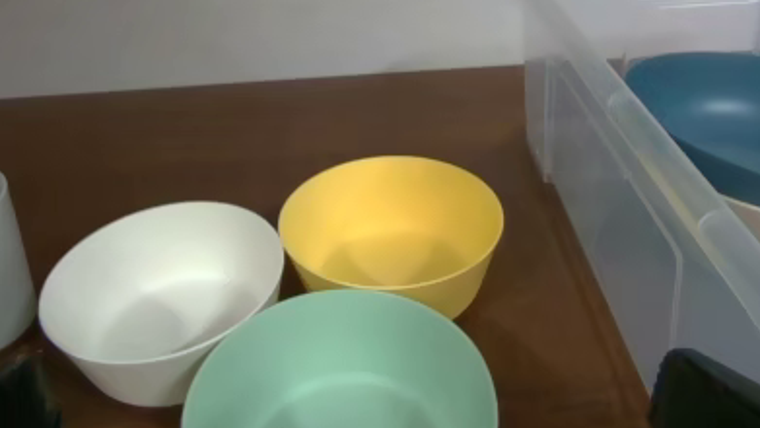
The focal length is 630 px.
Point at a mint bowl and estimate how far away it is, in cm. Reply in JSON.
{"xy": [341, 415], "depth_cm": 28.2}
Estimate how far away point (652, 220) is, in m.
0.24
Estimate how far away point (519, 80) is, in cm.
58.5
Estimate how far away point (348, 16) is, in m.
0.59
